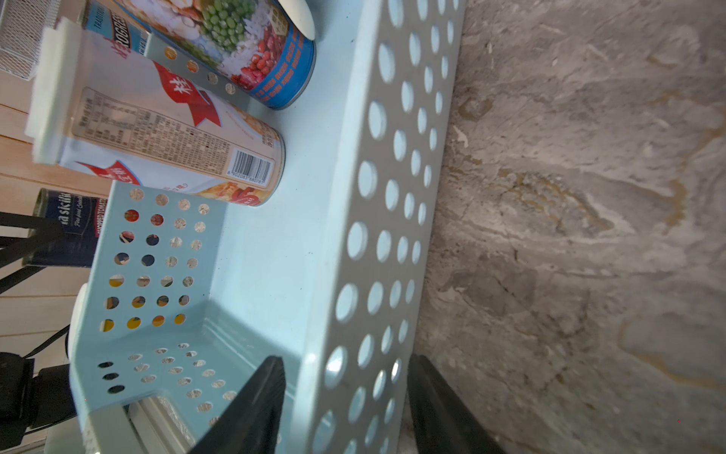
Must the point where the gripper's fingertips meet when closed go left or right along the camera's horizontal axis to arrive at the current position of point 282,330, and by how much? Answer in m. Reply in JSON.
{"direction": "left", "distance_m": 0.046}

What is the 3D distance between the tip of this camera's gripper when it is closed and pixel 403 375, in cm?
3.0

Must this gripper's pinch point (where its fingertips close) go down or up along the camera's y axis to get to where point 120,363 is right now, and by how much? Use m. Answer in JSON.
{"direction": "down", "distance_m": 0.037}

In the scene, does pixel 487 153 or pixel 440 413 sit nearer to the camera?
pixel 440 413

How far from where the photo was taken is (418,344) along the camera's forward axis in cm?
12.2

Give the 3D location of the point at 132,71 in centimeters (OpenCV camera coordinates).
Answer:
(-10.7, -7.0, 12.5)

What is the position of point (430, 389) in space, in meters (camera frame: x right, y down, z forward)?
(0.024, 0.045, 0.075)

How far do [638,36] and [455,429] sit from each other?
5.56 inches

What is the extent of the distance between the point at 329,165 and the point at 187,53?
12.4 centimetres

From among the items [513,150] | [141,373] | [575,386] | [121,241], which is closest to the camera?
[575,386]

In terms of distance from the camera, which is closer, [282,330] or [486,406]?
[486,406]

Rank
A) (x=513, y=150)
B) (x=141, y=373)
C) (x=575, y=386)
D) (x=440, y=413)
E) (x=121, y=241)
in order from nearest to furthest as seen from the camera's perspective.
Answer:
1. (x=440, y=413)
2. (x=575, y=386)
3. (x=513, y=150)
4. (x=141, y=373)
5. (x=121, y=241)

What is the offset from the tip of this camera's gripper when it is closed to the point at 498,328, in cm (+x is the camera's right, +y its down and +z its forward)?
(6.1, -1.0, 0.9)

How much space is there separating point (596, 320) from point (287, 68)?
21.3 cm

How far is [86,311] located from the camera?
0.175m

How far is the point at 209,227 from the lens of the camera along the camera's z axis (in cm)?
22.6

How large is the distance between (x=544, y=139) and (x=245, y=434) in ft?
0.459

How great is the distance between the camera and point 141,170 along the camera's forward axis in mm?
137

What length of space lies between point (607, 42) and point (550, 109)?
2.8 centimetres

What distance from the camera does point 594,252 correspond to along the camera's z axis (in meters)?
0.091

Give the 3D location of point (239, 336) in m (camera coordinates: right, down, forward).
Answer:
(-0.085, 0.082, 0.199)

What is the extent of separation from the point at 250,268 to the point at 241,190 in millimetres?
60

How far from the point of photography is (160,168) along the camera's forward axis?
0.142 m

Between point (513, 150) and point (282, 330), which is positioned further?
point (282, 330)

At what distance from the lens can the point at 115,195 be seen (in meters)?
0.181

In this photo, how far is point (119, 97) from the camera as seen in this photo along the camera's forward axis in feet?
0.395

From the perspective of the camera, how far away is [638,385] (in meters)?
0.080
